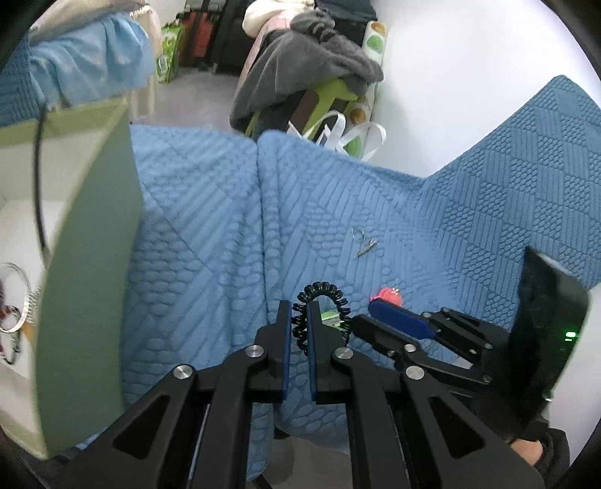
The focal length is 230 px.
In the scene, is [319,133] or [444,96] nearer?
[444,96]

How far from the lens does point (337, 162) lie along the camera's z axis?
0.327m

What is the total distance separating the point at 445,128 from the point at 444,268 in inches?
15.79

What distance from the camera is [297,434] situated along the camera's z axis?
5.67 inches

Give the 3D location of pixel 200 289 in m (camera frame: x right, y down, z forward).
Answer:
(-0.075, 0.032, 0.166)

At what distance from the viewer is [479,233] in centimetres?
31.8

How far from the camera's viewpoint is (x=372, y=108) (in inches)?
29.27

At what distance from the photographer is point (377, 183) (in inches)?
13.89

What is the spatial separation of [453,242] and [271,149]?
1.135 ft

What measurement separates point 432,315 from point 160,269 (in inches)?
8.62

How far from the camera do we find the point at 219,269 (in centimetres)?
17.7

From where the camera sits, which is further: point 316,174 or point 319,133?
point 319,133

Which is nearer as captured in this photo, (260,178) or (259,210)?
(259,210)

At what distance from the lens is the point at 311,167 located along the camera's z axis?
0.953 ft

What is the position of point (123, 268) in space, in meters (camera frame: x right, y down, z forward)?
(-0.127, 0.014, 0.132)

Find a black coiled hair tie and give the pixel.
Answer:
(322, 296)

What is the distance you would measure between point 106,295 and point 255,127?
0.809 meters

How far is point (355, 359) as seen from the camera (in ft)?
0.244
